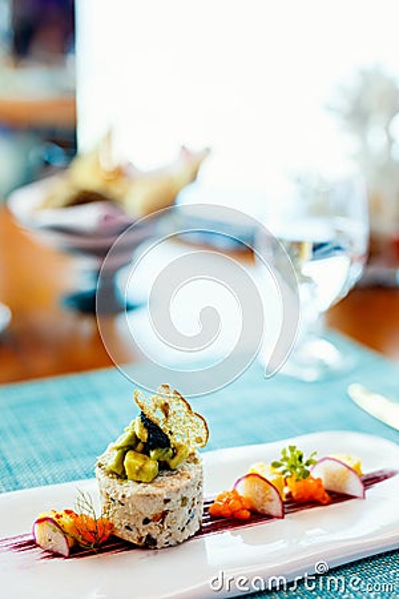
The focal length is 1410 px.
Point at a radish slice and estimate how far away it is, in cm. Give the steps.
Pixel: (338, 477)
Endpoints: (315, 463), (363, 491)
Span in pixels = sqrt((363 - 315)**2 + (491 - 463)**2) = 56 px
True span ~ 3.1 cm
Depth = focal length * true span / span in pixels = 1410 * 3.1 / 56 = 78.1 cm
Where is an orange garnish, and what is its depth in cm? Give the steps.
Pixel: (230, 506)
Endpoints: (210, 505), (250, 507)
Span in pixels = sqrt((250 - 210)**2 + (507 - 505)**2) = 40 px
True span ~ 2.2 cm
Depth = focal length * true span / span in pixels = 1410 * 2.2 / 40 = 77.6 cm
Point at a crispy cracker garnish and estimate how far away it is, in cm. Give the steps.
Pixel: (174, 417)
Endpoints: (136, 390), (206, 442)
Span in pixels = sqrt((206 - 136)**2 + (442 - 390)**2) = 87 px
True span ~ 4.7 cm
Depth = focal length * true span / span in pixels = 1410 * 4.7 / 87 = 76.2 cm
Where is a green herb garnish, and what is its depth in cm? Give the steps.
Pixel: (294, 463)
Endpoints: (271, 462), (315, 462)
Span in pixels = 315 - 271 = 44 px
True span ~ 2.5 cm
Depth = focal length * true span / span in pixels = 1410 * 2.5 / 44 = 80.1 cm
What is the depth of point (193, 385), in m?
0.796
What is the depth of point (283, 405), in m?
0.968
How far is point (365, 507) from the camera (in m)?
0.772
